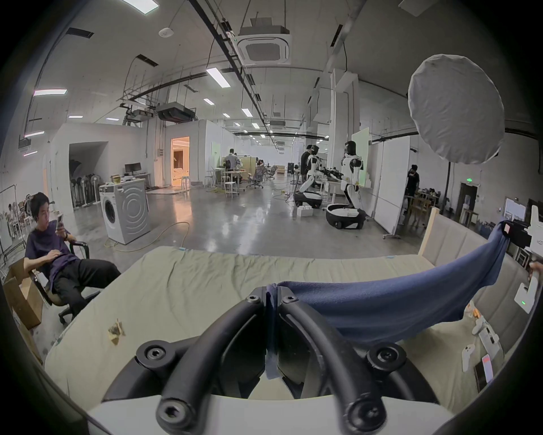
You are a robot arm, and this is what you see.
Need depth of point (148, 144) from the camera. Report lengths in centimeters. Its depth is about 506.2 cm.
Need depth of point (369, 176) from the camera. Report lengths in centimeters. Its depth is about 346.1 cm.
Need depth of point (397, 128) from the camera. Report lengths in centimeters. Its depth is about 487.3 cm.
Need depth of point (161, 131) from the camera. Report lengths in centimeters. Its depth is about 532.3 cm.
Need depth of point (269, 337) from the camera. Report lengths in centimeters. Its depth is about 8.8 cm.
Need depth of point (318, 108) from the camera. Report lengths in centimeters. Its depth is about 572.2 cm.
